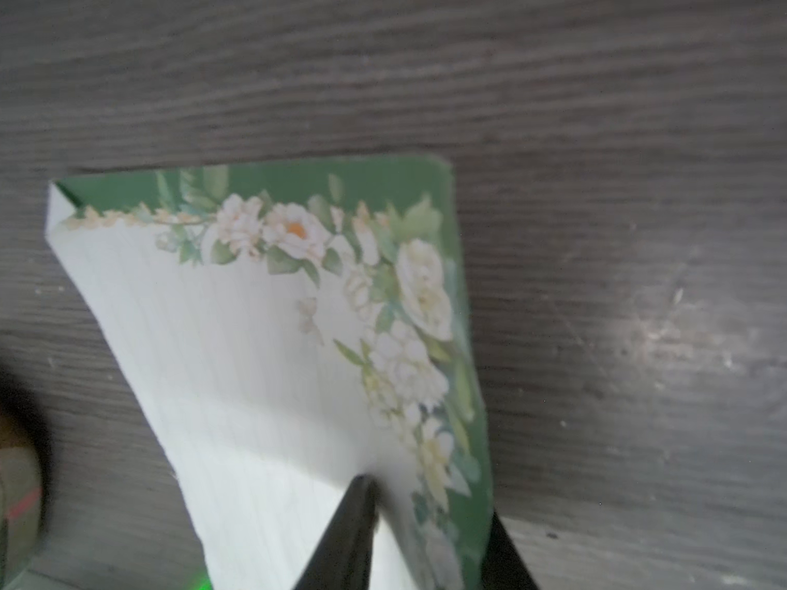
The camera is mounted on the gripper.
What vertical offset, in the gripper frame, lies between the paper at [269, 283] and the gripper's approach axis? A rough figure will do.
up by 6 cm
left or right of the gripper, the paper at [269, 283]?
left
